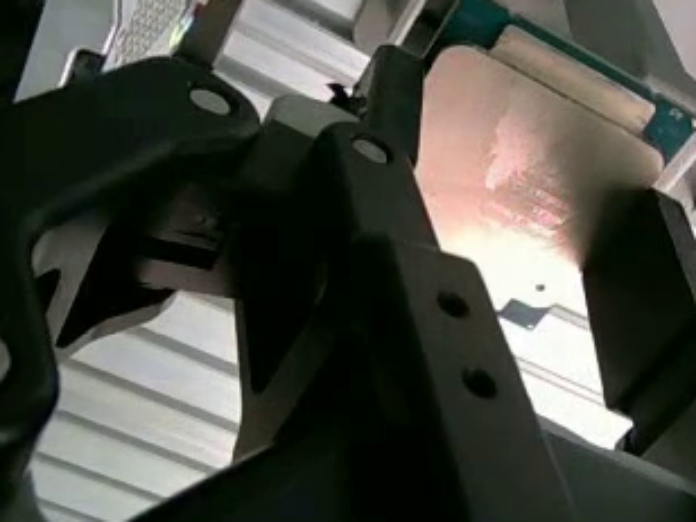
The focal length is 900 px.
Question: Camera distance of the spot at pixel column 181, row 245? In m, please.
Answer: Approx. 0.110 m

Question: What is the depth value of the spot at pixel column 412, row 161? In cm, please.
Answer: Approx. 12.0 cm

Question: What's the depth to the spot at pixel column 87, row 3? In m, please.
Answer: Approx. 0.202 m

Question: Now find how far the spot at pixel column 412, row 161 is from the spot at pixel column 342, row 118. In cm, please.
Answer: Approx. 1.2 cm

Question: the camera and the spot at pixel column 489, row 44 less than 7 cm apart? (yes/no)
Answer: No

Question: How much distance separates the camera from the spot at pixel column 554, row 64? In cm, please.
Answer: Approx. 13.5 cm

